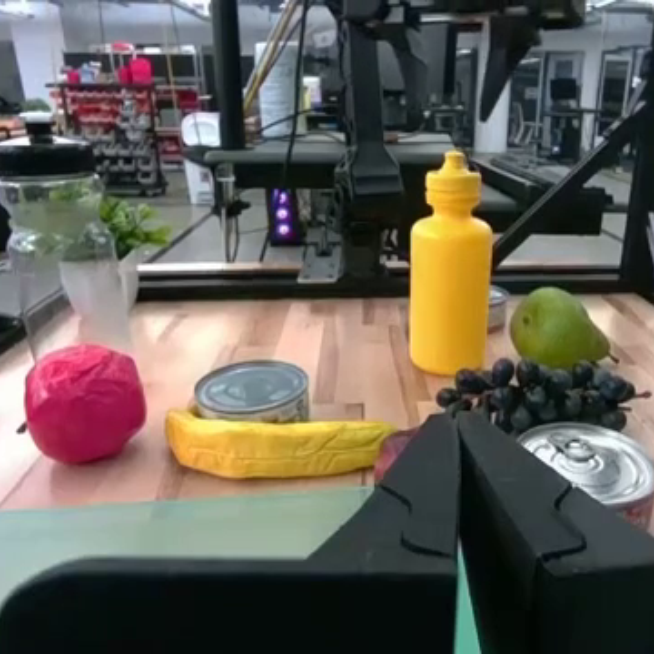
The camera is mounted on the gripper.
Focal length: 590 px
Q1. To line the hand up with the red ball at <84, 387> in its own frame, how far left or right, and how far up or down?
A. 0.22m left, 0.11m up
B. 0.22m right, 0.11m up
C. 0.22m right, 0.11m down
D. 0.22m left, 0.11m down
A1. D

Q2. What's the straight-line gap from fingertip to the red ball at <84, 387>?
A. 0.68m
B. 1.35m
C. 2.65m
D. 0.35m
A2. D

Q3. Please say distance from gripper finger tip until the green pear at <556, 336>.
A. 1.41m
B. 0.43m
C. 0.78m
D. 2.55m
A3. B

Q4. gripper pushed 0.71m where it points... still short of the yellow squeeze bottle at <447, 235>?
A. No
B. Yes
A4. A

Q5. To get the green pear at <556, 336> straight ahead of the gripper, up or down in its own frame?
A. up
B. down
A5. B

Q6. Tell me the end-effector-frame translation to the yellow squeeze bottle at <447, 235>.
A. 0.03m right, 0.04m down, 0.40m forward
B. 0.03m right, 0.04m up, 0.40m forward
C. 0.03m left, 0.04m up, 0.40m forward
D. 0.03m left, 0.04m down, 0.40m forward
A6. A

